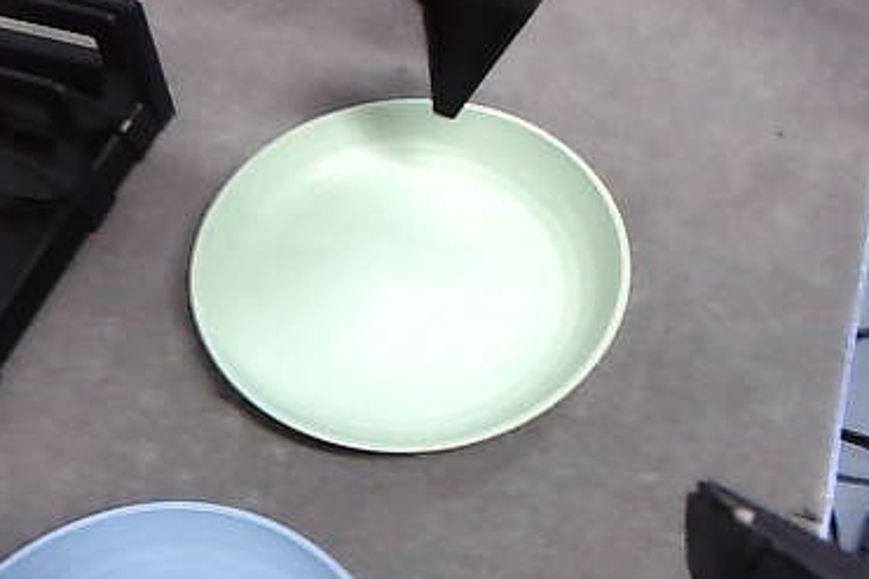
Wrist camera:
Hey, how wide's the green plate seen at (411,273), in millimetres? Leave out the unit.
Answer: 203
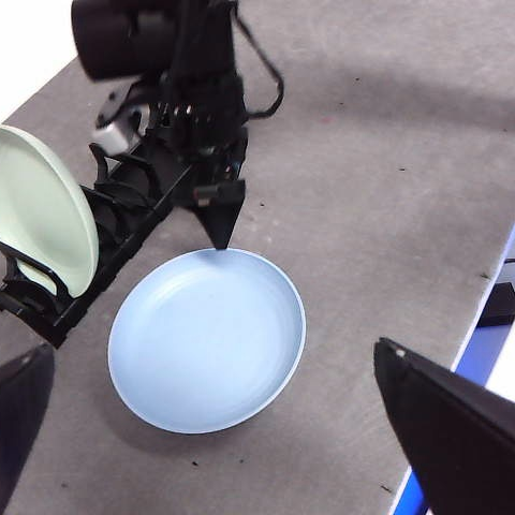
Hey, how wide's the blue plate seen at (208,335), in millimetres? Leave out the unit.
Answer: 199
